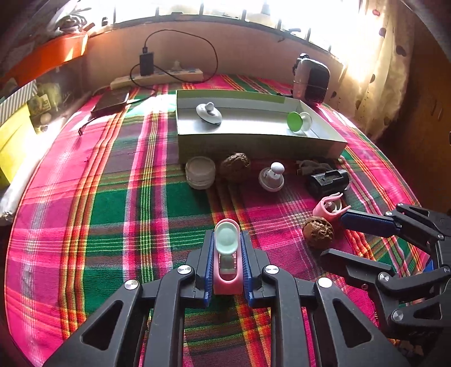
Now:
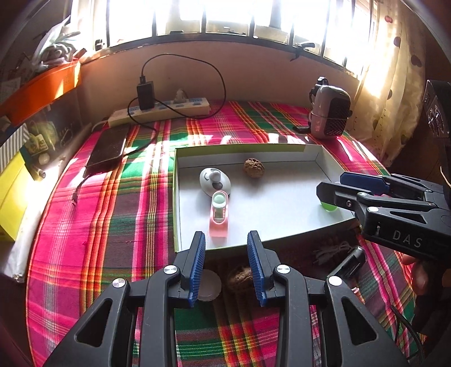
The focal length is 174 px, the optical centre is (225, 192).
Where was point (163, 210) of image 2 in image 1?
[163, 132]
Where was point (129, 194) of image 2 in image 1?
[132, 125]
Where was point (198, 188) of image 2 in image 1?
[195, 118]
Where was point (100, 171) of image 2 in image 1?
[104, 115]
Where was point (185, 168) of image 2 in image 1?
[183, 108]
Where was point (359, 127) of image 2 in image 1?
[342, 107]
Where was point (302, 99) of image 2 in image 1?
[287, 77]
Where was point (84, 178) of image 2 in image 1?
[89, 121]
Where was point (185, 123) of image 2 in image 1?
[181, 85]
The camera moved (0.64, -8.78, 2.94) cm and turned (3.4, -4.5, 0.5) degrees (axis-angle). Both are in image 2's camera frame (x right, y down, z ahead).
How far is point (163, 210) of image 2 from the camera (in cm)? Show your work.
In image 1: (163, 132)
Lens distortion: too large to triangulate
Depth by eye ≈ 19.4 cm
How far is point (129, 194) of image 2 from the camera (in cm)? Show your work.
In image 1: (132, 125)
Lens distortion: too large to triangulate
Depth by eye ≈ 20.6 cm
